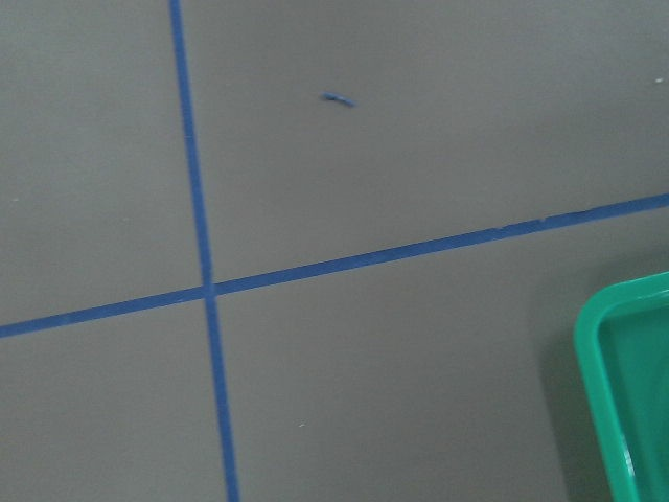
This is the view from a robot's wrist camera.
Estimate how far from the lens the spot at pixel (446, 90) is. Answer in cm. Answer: approx. 39.5 cm
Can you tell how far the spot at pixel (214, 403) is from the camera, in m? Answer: approx. 0.386 m
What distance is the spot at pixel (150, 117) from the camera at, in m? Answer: approx. 0.419 m
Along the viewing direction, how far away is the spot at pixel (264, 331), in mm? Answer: approx. 389 mm
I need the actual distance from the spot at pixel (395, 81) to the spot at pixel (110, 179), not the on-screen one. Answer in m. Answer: approx. 0.256 m
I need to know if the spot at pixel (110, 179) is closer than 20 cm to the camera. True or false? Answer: false
